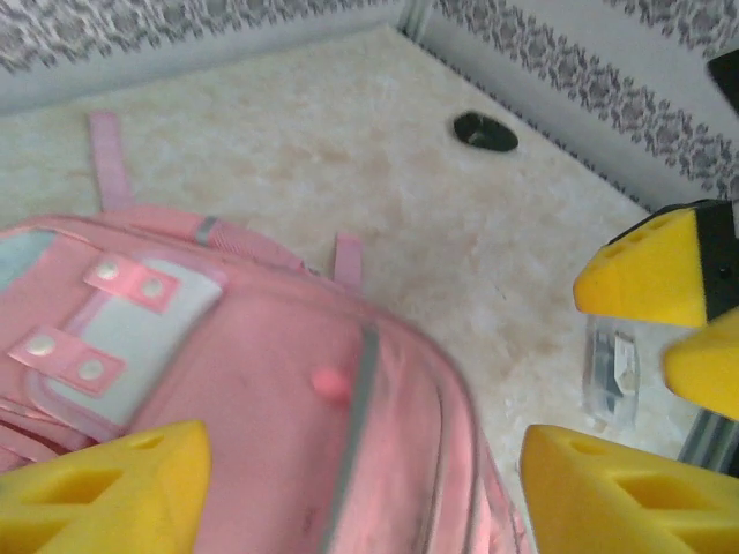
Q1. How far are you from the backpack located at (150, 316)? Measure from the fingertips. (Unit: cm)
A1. Close to 22.9 centimetres.

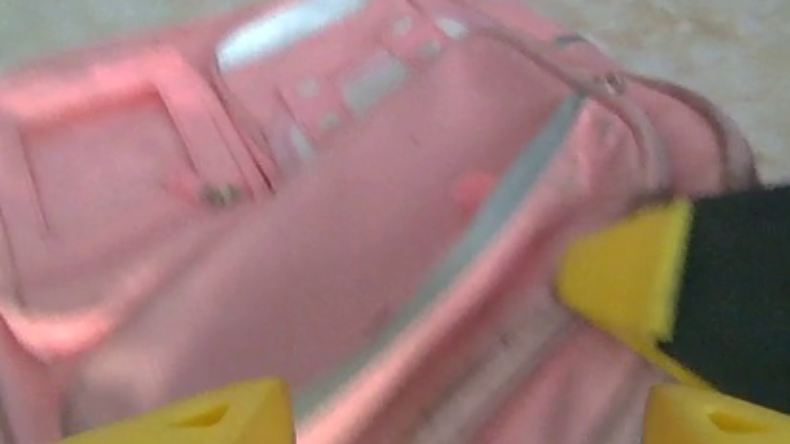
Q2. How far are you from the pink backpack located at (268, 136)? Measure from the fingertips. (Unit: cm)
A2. Close to 30.5 centimetres.

